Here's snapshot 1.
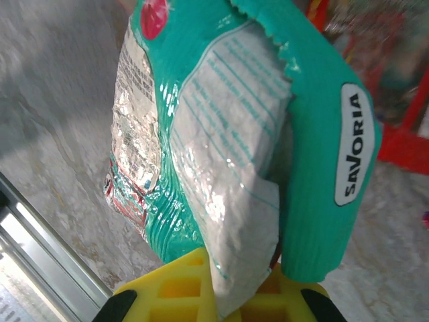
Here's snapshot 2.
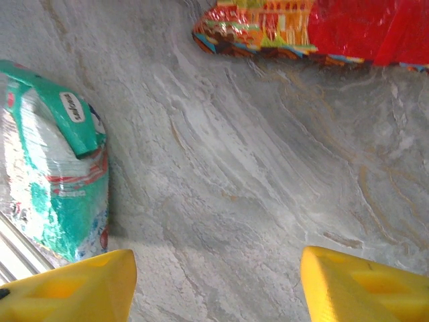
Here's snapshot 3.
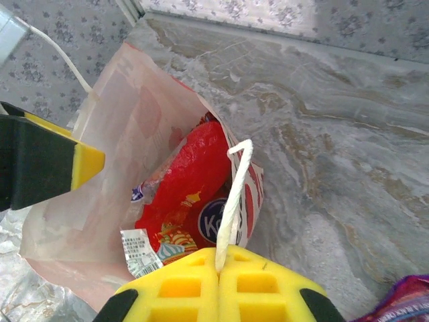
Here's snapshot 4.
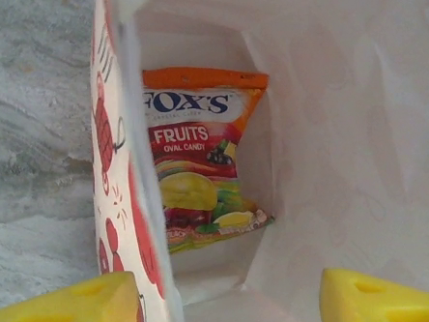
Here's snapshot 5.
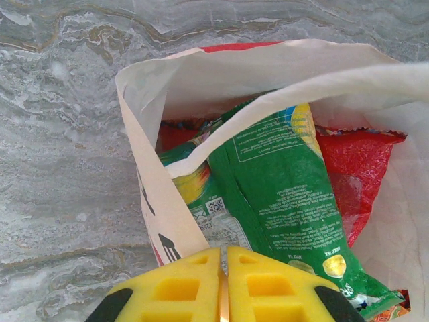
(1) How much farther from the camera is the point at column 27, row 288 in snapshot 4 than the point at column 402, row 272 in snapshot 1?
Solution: 5.2 centimeters.
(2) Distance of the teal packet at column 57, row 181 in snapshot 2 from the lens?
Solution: About 16.9 centimeters.
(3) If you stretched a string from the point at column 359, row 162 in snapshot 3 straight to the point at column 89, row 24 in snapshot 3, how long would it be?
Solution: About 67.3 centimeters.
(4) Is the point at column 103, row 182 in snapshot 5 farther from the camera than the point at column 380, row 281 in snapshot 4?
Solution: Yes.
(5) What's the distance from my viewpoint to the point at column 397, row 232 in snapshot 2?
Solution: About 16.1 centimeters.
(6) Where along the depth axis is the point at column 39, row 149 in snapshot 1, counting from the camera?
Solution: About 28.8 centimeters.
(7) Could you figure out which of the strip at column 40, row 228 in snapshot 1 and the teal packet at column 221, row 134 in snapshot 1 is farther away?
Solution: The strip.
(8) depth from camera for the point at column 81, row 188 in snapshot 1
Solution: About 28.4 centimeters.
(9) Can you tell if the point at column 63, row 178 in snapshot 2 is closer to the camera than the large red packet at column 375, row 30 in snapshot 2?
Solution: No.
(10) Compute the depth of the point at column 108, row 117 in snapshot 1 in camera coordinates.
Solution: About 27.4 centimeters.
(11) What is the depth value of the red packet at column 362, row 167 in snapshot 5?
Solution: About 17.9 centimeters.
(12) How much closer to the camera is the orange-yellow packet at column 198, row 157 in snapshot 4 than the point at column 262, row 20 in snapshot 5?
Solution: 11.9 centimeters.
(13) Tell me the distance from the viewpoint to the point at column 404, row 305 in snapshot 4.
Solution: About 6.9 centimeters.
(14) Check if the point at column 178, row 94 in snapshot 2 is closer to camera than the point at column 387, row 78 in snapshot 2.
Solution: No.
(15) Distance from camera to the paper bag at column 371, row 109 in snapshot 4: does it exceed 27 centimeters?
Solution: No.
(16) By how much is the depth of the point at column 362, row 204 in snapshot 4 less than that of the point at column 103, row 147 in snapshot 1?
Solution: 4.9 centimeters.
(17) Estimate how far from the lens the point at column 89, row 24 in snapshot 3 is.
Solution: About 63.6 centimeters.
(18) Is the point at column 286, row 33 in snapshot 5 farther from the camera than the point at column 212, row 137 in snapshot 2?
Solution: Yes.
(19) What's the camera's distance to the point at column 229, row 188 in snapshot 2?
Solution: About 19.0 centimeters.
